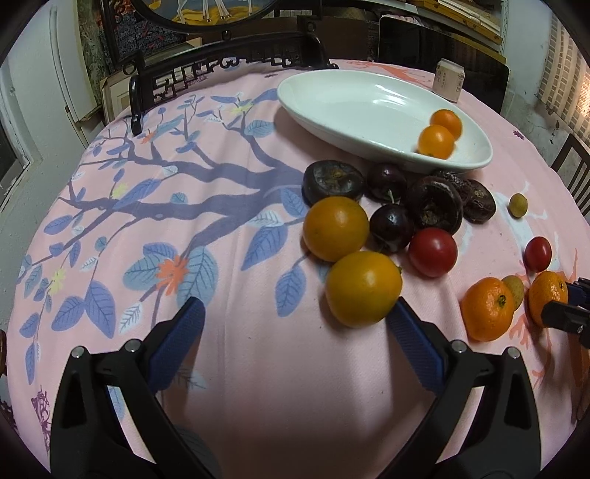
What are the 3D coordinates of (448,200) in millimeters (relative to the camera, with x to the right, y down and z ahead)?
(94, -21, 115)

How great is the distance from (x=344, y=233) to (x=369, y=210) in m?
0.053

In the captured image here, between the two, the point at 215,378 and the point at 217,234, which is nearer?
the point at 215,378

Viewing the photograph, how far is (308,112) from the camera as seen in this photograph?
222mm

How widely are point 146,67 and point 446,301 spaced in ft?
1.609

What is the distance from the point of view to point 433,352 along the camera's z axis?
0.063m

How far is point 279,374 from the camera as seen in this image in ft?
0.307

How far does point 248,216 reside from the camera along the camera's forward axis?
0.147m

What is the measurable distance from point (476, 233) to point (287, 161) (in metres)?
0.170

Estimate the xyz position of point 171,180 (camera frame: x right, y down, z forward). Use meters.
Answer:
(-0.111, -0.048, 0.179)

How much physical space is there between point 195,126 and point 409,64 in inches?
45.55

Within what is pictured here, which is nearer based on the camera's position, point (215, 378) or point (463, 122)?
point (215, 378)

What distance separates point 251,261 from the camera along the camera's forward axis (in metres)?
0.129

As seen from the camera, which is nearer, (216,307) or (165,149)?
(216,307)

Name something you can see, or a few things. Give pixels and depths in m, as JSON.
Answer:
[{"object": "carton", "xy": [449, 79], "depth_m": 0.296}, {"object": "dark plums", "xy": [391, 223], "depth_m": 0.119}]

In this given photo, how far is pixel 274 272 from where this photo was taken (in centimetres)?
12.6

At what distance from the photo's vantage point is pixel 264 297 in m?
0.117

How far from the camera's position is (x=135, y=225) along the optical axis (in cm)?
15.1
